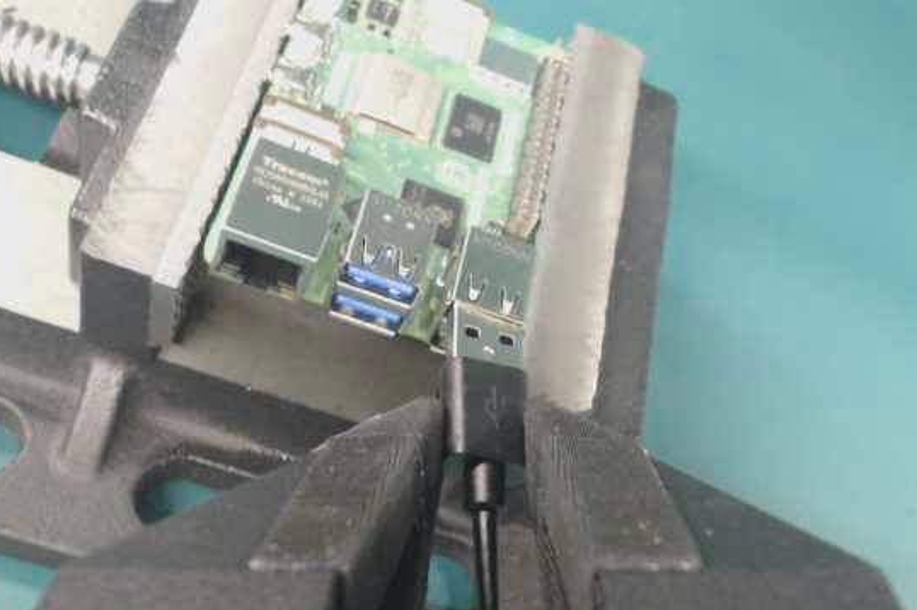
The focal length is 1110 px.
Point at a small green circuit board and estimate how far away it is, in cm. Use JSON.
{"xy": [406, 115], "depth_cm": 22.7}
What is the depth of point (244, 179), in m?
0.185
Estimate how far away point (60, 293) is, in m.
0.211
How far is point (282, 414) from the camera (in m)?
0.222
